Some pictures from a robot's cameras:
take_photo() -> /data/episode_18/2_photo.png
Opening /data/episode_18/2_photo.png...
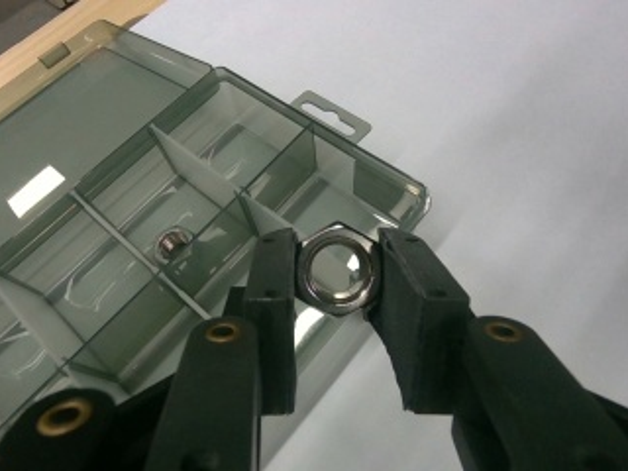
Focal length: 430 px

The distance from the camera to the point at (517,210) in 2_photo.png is 21.7 centimetres.
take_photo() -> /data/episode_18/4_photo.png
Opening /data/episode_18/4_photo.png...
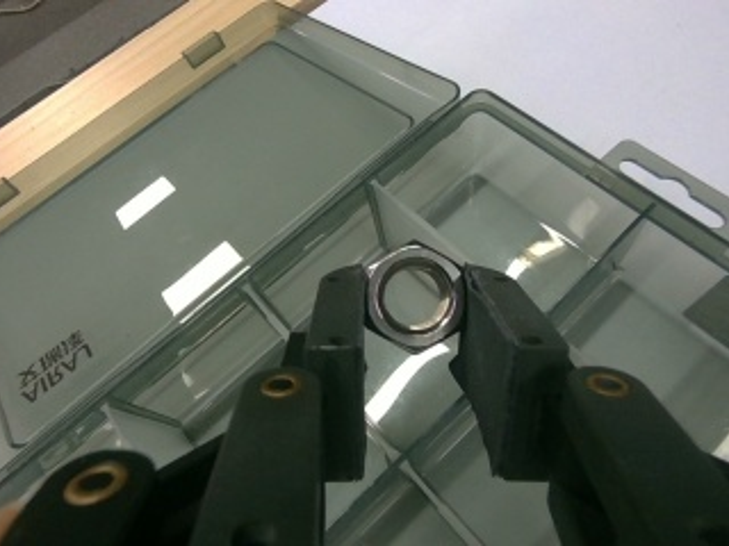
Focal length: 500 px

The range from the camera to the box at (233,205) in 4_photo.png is 20.2 centimetres.
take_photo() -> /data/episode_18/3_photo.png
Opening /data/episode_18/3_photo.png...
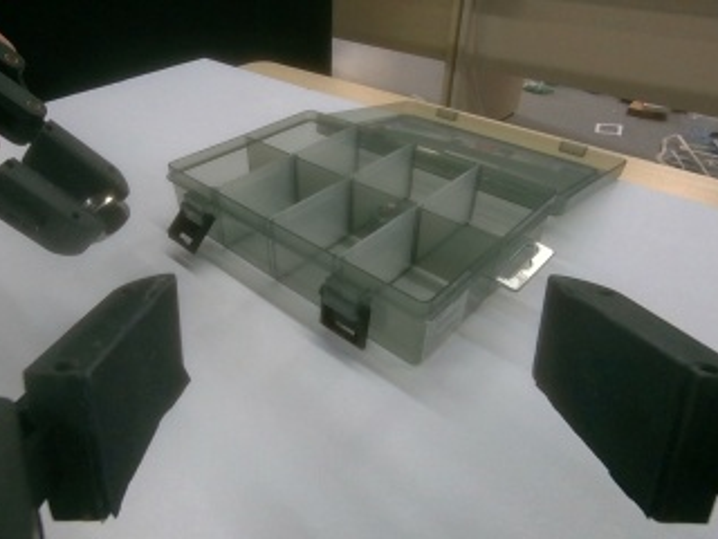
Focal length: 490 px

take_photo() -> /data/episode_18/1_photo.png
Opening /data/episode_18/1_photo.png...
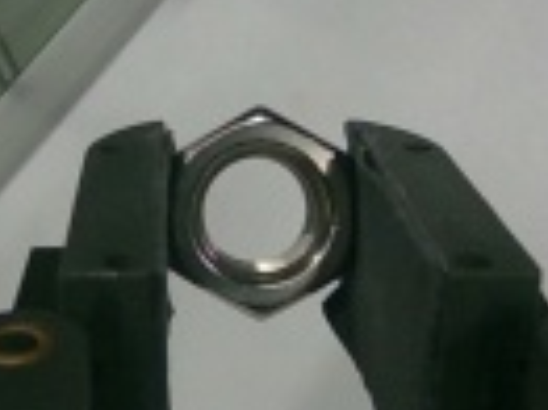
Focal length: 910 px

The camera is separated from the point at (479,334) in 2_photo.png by 6.8 centimetres.
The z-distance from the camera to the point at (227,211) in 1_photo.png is 18.5 centimetres.
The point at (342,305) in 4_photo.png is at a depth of 8.6 centimetres.
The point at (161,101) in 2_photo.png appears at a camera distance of 26.1 centimetres.
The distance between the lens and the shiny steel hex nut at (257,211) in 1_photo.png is 18.5 centimetres.
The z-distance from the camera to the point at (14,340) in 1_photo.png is 6.9 centimetres.
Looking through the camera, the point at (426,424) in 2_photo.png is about 17.6 centimetres away.
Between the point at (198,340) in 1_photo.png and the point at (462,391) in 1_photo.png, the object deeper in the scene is the point at (198,340) in 1_photo.png.
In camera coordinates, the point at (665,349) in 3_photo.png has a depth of 7.3 centimetres.
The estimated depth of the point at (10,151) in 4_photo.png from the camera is 27.9 centimetres.
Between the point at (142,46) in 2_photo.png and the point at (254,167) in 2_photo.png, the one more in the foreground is the point at (254,167) in 2_photo.png.
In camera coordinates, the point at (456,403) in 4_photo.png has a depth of 14.9 centimetres.
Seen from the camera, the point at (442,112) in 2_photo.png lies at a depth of 24.9 centimetres.
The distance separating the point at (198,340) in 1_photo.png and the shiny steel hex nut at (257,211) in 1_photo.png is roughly 2.9 centimetres.
